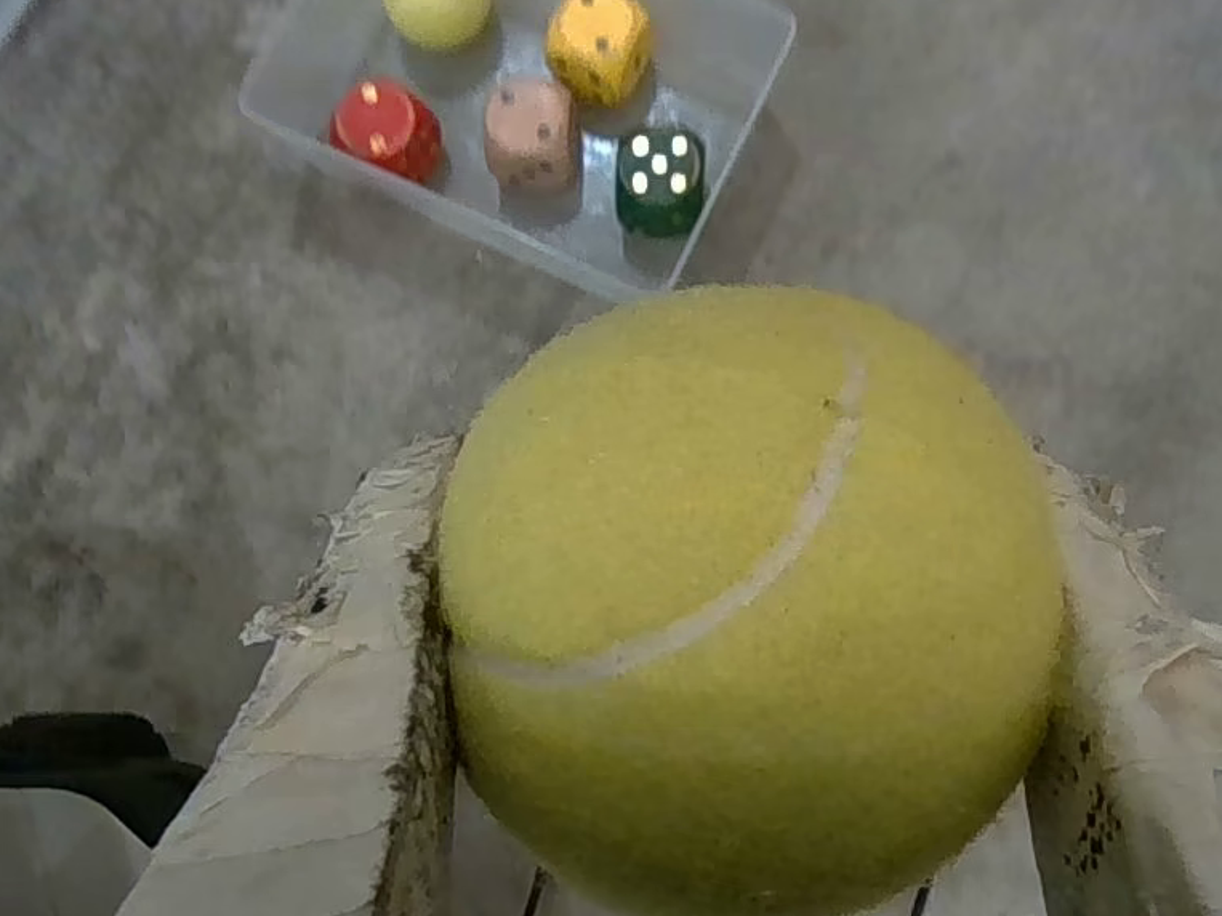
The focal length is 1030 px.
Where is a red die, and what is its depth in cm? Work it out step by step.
Location: (385, 125)
Opposite edges: (340, 103), (443, 147)
Span in the image = sqrt((443 - 340)^2 + (147 - 103)^2) = 112 px
Real span ≈ 6.2 cm
Distance = focal length * real span / span in the image = 1030 * 6.2 / 112 = 57.0 cm
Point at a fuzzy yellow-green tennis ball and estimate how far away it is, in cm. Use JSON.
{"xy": [455, 5], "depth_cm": 59.7}
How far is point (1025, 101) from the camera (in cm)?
62.8
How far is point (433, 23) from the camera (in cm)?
60.4
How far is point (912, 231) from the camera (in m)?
0.624
